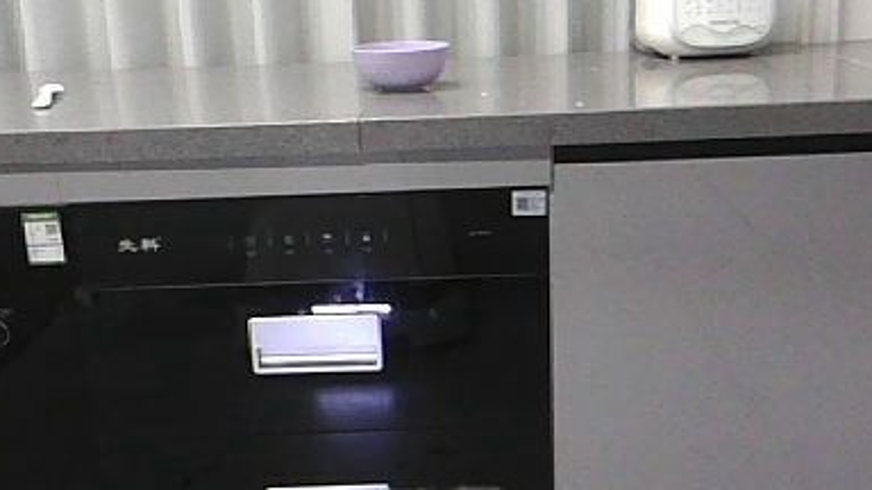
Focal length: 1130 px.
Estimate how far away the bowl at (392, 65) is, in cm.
149.8
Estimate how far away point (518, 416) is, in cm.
142.5
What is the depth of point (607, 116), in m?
1.288
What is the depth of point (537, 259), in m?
1.357
